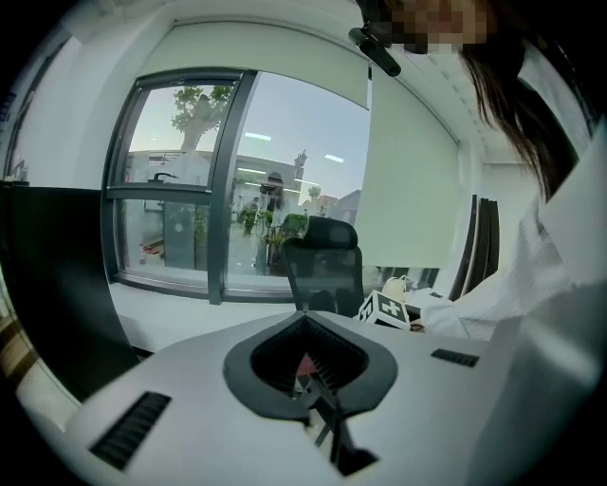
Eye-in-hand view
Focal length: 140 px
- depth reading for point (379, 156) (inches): 34.3
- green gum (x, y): Not visible.
